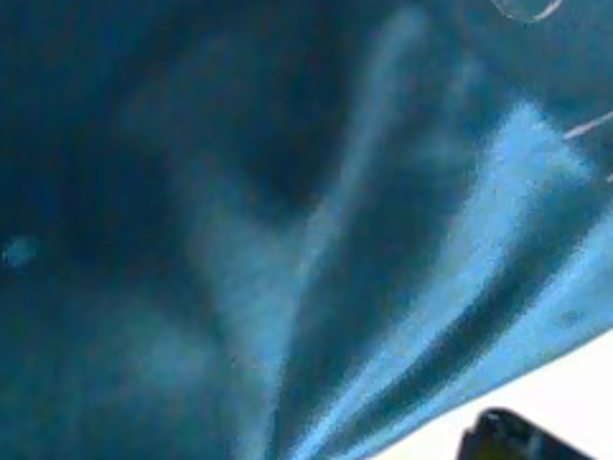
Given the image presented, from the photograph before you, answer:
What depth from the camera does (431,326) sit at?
0.145 metres

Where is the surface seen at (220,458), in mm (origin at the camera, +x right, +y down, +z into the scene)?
(-12, 30, 112)

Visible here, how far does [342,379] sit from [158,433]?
0.039 metres

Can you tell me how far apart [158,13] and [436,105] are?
4.7cm

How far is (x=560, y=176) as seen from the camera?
147 millimetres

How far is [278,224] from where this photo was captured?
11.8 centimetres

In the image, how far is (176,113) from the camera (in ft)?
0.349

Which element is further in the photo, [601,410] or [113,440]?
[601,410]

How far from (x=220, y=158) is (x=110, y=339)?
0.091ft

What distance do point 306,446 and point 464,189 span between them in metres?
0.048

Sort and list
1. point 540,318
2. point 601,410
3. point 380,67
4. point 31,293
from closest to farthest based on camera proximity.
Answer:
point 31,293, point 380,67, point 540,318, point 601,410

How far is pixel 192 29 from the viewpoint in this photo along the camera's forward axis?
107 millimetres

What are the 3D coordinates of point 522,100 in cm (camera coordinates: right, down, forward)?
(3.4, -2.1, 14.0)

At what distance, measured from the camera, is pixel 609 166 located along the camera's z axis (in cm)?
15.7

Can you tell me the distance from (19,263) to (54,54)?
0.026 meters

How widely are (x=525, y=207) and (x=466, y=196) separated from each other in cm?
1.2

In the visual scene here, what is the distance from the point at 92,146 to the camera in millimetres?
101

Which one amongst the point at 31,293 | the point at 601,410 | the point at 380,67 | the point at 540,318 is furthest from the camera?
the point at 601,410

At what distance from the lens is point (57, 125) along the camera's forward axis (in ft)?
0.323

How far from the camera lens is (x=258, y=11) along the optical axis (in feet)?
0.365

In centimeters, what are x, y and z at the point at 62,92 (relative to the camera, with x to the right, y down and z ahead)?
(-3.0, -1.7, 9.9)

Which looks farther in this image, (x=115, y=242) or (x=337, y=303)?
(x=337, y=303)

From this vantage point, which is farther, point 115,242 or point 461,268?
point 461,268
